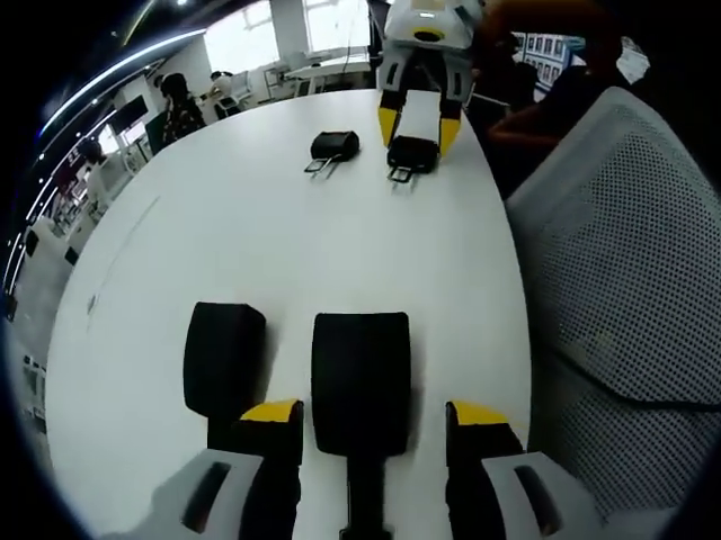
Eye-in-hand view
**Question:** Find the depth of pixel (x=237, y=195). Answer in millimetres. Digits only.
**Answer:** 237

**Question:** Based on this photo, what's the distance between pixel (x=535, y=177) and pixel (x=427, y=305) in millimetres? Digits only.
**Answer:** 167

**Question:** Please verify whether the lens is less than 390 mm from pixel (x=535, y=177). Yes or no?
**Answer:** Yes.

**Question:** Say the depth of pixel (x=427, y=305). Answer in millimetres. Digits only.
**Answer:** 153

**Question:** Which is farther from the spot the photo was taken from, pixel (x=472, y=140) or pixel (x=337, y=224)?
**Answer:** pixel (x=472, y=140)

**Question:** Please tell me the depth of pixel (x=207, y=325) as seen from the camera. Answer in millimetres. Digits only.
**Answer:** 120

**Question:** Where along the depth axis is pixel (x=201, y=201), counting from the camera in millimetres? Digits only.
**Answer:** 245

